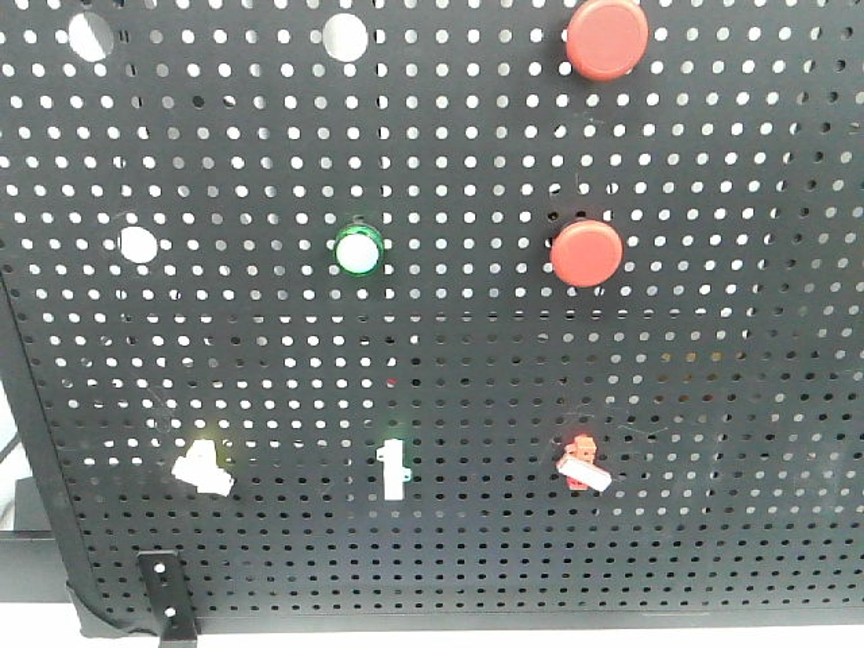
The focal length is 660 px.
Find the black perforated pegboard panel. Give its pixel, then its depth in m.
(358, 313), 0.403 m
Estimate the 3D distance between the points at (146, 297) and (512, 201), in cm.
22.5
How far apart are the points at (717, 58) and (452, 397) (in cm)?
24.4
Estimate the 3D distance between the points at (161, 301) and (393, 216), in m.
0.151
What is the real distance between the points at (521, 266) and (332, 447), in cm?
17.7
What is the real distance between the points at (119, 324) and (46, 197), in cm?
8.3
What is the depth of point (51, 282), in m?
0.394
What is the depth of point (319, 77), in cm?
34.3
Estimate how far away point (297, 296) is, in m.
0.395
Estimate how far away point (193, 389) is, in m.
0.427
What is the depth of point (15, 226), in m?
0.377
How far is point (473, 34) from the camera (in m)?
0.335
